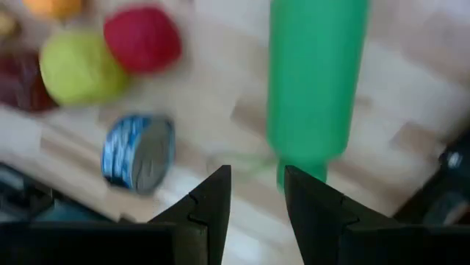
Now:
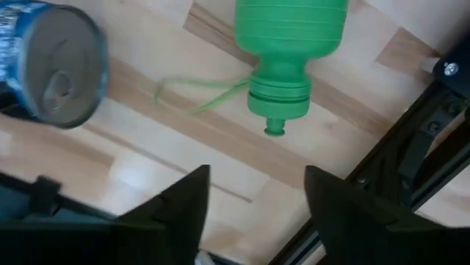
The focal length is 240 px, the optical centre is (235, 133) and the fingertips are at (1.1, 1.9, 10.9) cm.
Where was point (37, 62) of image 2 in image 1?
[137, 158]
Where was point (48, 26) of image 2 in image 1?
[145, 136]
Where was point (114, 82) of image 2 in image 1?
[178, 154]
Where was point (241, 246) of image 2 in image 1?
out of view
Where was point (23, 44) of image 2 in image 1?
[132, 151]
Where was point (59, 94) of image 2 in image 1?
[146, 174]
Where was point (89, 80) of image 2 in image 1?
[162, 159]
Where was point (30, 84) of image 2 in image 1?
[133, 174]
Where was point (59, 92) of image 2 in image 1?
[146, 173]
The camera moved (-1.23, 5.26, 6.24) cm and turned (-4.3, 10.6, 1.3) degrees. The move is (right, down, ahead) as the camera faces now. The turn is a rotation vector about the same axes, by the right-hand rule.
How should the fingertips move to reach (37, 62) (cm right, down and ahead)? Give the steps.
Match in image 1: (137, 158)
Lens distortion: small
With the camera's turn undone = (137, 158) rotated by (4.3, -10.6, -1.3) degrees = (81, 144)
Shift in y = 144 - 62 = 82 px
Pixels from centre = 144 - 133 = 11 px
Depth = (focal length * move down - pixels from centre * move ahead) / shift = (240 * 5.26 - 11 * 6.24) / 82 = (1262.4 - 68.64) / 82 = 1193.76 / 82 = 14.6 cm
Right of the camera ≈ -12.2 cm
Down from the camera ≈ -4.4 cm
From the fingertips = (right, down, depth) - fingertips = (-12.2, -4.4, 14.6) - (1.1, 1.9, 10.9) = (-13.3, -6.3, 3.7) cm
Would closing now pinch that exact spot? no
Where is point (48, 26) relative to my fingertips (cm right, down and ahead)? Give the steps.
Match in image 1: (145, 136)
Lens distortion: small
With the camera's turn undone = (145, 136) rotated by (4.3, -10.6, -1.3) degrees = (90, 120)
Shift in y = 120 - 26 = 94 px
Pixels from centre = 120 - 133 = -13 px
Depth = (focal length * move down - pixels from centre * move ahead) / shift = (240 * 5.26 - (-13) * 6.24) / 94 = (1262.4 - (-81.12)) / 94 = 1343.52 / 94 = 14.3 cm
Right of the camera ≈ -11.3 cm
Down from the camera ≈ -6.4 cm
From the fingertips = (right, down, depth) - fingertips = (-11.3, -6.4, 14.3) - (1.1, 1.9, 10.9) = (-12.4, -8.3, 3.4) cm
Would closing now pinch that exact spot? no
